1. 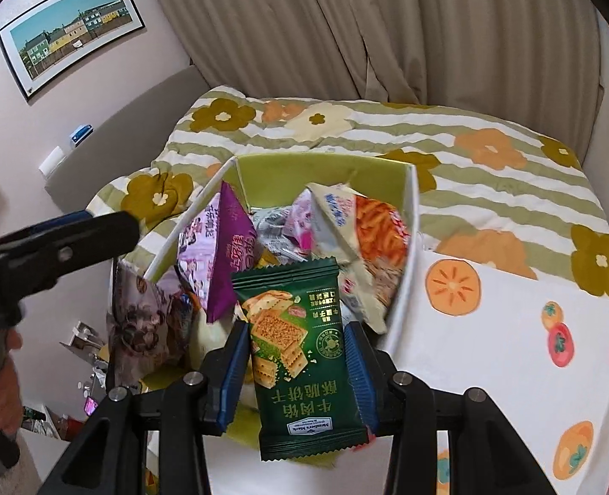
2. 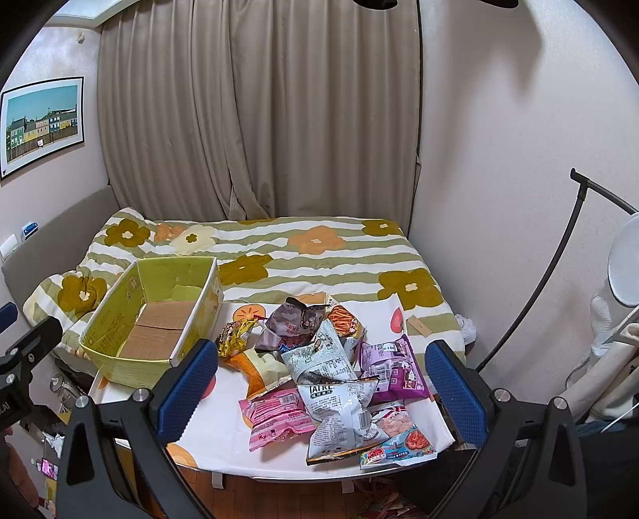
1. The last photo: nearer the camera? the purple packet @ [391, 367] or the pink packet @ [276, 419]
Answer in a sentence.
The pink packet sits closer.
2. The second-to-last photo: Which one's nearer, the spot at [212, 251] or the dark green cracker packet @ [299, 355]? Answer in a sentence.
Pretty sure it's the dark green cracker packet @ [299, 355].
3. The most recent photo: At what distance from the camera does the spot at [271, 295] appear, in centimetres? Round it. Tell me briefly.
Roughly 88 cm from the viewpoint.
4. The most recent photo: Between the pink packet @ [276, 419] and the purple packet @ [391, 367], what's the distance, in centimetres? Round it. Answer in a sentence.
That's roughly 19 cm.
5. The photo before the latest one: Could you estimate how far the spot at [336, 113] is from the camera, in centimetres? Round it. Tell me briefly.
About 97 cm.
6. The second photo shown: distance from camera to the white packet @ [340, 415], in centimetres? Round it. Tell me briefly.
About 26 cm.
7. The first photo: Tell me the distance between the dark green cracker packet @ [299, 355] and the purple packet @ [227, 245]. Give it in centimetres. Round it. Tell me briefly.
Around 16 cm.
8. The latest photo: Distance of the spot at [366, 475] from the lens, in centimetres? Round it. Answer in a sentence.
The camera is 26 cm from the spot at [366, 475].
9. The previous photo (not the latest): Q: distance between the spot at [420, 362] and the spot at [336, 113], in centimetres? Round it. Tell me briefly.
Best guess: 99 cm.
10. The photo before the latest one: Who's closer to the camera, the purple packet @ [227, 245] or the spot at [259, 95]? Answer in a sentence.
The purple packet @ [227, 245] is nearer.
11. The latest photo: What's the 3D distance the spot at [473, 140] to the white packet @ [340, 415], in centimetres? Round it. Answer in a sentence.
My estimate is 108 cm.
